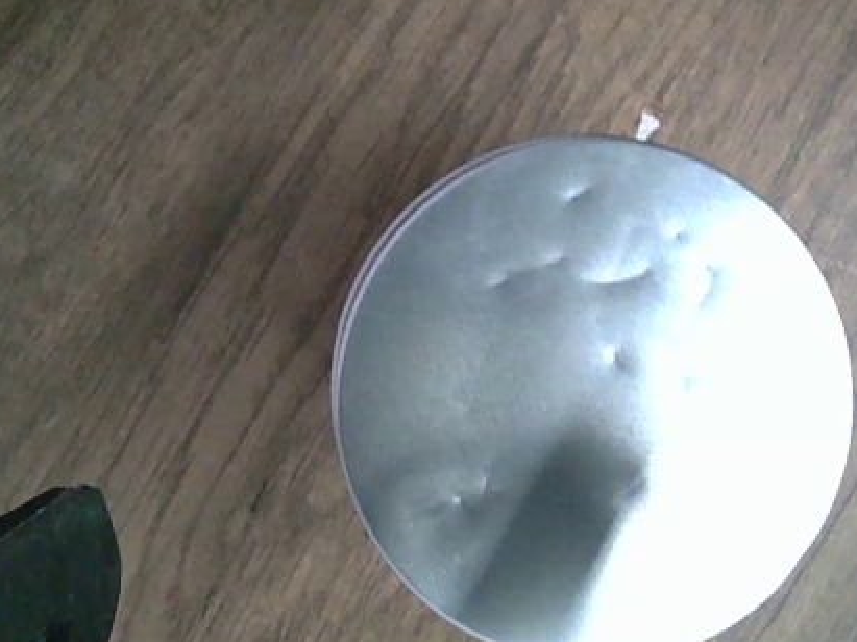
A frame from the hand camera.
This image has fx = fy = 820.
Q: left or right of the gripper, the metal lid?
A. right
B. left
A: A
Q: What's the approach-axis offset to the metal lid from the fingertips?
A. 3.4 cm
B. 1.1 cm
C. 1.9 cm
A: A
